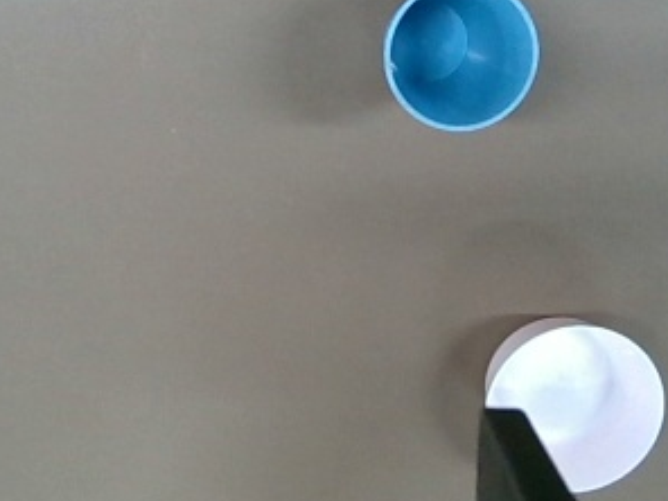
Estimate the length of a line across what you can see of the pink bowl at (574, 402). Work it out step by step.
Physical size ~ 12.1 cm
Opposite edges: (517, 332), (646, 458)
Apparent size = sqrt((646 - 517)**2 + (458 - 332)**2) = 180 px
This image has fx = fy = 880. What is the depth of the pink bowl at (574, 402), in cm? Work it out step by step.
Depth = focal length * physical size / apparent size = 880 * 12.1 / 180 = 59.2 cm
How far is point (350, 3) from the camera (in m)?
0.57
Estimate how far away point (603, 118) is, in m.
0.59
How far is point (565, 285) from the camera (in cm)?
60.8
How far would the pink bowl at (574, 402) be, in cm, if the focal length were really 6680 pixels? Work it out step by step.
Depth = focal length * physical size / apparent size = 6680 * 12.1 / 180 = 449.0 cm
